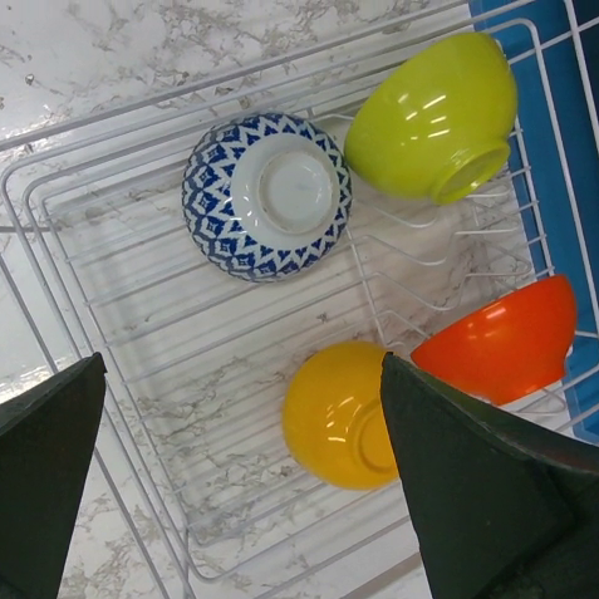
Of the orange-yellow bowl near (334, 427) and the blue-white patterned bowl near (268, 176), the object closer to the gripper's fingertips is the blue-white patterned bowl.
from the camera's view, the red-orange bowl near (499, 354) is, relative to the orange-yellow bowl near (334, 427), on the right.
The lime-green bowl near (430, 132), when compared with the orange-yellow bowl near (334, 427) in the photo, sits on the right.
